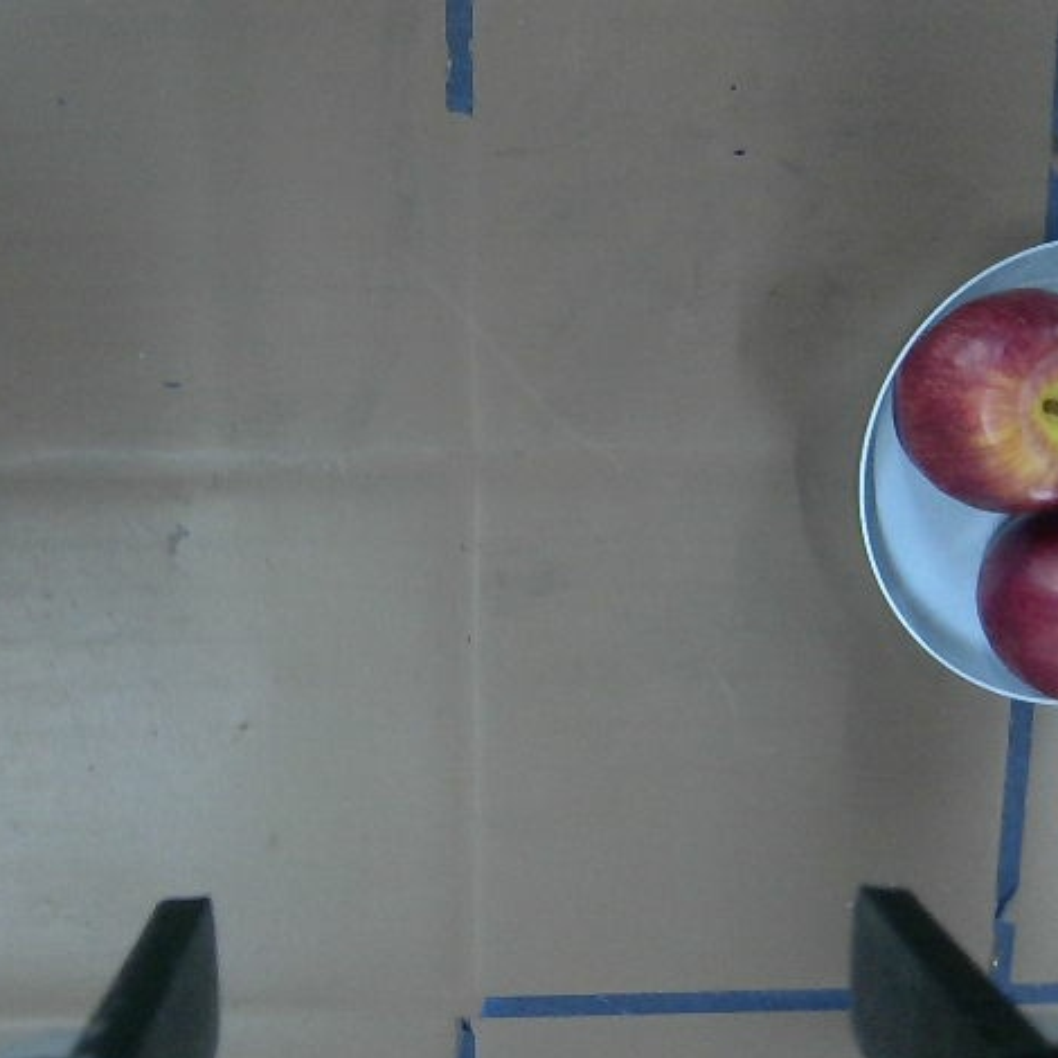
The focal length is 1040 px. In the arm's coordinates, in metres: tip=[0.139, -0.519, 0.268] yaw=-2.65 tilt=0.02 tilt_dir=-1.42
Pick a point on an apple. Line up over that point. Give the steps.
Apple: pixel (1023, 388)
Spot straight below the gripper: (478, 635)
Gap right in the image ≈ 0.182 m
Gap up in the image ≈ 0.093 m
Image right, in the arm's axes = (cos(yaw), sin(yaw)) = (cos(-2.65), sin(-2.65)) = (-0.882, -0.472)
Image up, in the arm's axes = (-sin(yaw), cos(yaw)) = (0.472, -0.882)
Move = gap right × image right + gap up × image up = 0.182 × (-0.882, -0.472) + 0.093 × (0.472, -0.882) = (-0.117, -0.168) m
Goal = tip + move = (0.139, -0.519) + (-0.117, -0.168) = (0.022, -0.687) m
Length of the move = √((-0.117)² + (-0.168)²) = 0.205 m
Lined up to begin with (within 0.02 m)? 0.205 ≥ 0.02, so no
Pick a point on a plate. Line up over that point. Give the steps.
Plate: pixel (924, 539)
Spot straight below the gripper: (478, 635)
Gap right in the image ≈ 0.179 m
Gap up in the image ≈ 0.038 m
Image right, in the arm's axes = (cos(yaw), sin(yaw)) = (cos(-2.65), sin(-2.65)) = (-0.882, -0.472)
Image up, in the arm's axes = (-sin(yaw), cos(yaw)) = (0.472, -0.882)
Move = gap right × image right + gap up × image up = 0.179 × (-0.882, -0.472) + 0.038 × (0.472, -0.882) = (-0.140, -0.118) m
Goal = tip + move = (0.139, -0.519) + (-0.140, -0.118) = (-0.001, -0.637) m
Length of the move = √((-0.140)² + (-0.118)²) = 0.183 m
Lined up to begin with (within 0.02 m)? 0.183 ≥ 0.02, so no
